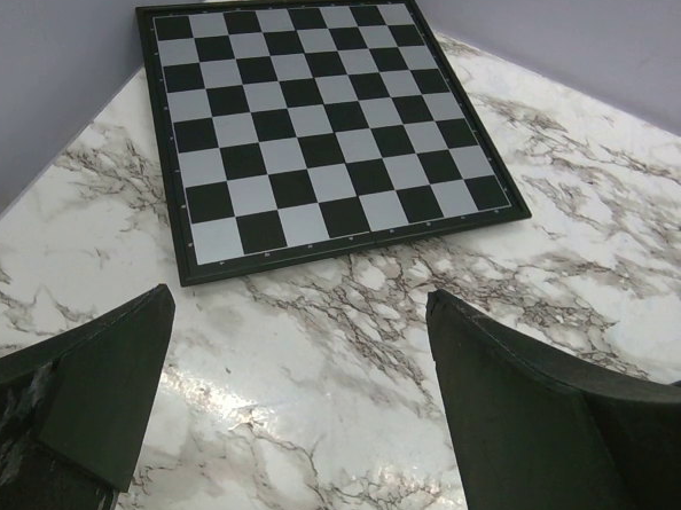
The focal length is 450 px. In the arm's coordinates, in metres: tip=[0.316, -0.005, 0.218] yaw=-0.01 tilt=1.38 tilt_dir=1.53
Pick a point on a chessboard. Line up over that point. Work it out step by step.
Chessboard: pixel (320, 131)
Where the gripper would land: (260, 404)
Gap right in the picture ≈ 0.040 m
Gap up in the picture ≈ 0.240 m
Picture right, in the arm's axes = (cos(yaw), sin(yaw)) = (cos(-0.01), sin(-0.01)) = (1.000, -0.010)
Picture up, in the arm's axes = (-sin(yaw), cos(yaw)) = (0.010, 1.000)
Move = gap right · picture right + gap up · picture up = 0.040 · (1.000, -0.010) + 0.240 · (0.010, 1.000) = (0.042, 0.240) m
Goal = tip + move = (0.316, -0.005) + (0.042, 0.240) = (0.358, 0.235) m
Distance to move = √(0.042² + 0.240²) = 0.244 m
Lined up already (within 0.02 m)? 0.244 ≥ 0.02, so no
